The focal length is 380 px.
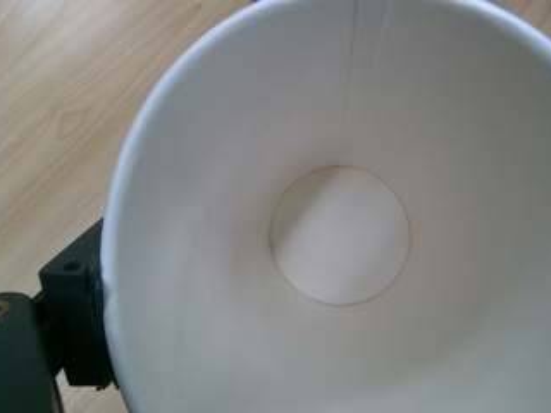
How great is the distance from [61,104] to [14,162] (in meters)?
0.038

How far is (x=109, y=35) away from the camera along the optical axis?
21.7cm

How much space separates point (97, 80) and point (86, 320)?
0.603 feet

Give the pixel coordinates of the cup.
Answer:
(374, 226)

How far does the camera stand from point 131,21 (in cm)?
22.0

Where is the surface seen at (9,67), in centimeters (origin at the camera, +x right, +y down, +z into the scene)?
(-14.4, -7.5, 20.7)

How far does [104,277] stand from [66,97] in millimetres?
178

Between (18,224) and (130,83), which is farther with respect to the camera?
(130,83)

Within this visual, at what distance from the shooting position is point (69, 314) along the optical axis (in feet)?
0.205

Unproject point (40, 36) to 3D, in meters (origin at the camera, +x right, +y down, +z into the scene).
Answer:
(-0.131, -0.095, 0.213)

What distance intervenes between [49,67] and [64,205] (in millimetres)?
80

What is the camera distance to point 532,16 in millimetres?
244

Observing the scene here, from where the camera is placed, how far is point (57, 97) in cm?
20.5

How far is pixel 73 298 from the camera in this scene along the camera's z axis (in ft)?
0.202

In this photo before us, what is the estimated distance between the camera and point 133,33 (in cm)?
21.8

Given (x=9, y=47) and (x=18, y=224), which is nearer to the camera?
(x=18, y=224)

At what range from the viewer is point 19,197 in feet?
0.624
